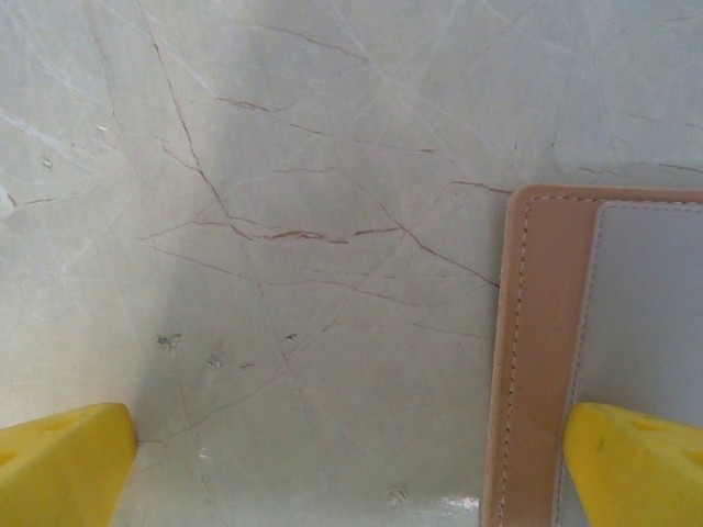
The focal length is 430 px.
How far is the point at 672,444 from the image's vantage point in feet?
0.23

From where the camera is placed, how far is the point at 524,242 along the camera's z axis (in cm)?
9.3

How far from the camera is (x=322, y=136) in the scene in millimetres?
91

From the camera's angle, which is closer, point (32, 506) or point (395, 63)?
point (32, 506)

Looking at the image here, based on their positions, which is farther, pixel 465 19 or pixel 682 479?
pixel 465 19

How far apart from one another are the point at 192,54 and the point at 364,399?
8.2cm

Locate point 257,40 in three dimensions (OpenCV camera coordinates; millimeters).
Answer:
(-18, -47, 90)

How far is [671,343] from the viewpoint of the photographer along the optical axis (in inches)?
3.81

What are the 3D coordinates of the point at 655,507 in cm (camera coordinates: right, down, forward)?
(4.9, 3.8, 6.7)

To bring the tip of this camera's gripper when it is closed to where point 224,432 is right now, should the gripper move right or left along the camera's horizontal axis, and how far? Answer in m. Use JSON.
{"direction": "left", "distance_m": 0.028}

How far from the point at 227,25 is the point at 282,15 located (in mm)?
12

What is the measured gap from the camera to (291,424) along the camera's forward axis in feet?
0.31

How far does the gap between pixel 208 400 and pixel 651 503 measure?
0.08m

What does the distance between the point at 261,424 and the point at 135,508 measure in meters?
0.03

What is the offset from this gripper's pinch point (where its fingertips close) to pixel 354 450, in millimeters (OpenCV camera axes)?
(1, 7, 4)

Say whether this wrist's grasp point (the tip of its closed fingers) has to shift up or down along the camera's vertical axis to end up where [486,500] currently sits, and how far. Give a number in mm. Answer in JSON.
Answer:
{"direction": "down", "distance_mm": 19}

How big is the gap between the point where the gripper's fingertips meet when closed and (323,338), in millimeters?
20

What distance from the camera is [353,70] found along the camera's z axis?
0.09 metres

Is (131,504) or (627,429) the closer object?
(627,429)

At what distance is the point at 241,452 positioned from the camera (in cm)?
9.6

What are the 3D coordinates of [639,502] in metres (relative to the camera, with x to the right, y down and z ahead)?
(0.049, 0.039, 0.071)

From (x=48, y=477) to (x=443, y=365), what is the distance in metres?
0.07

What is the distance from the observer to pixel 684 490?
61mm

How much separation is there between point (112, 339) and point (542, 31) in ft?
0.37

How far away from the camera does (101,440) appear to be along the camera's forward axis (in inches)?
3.25
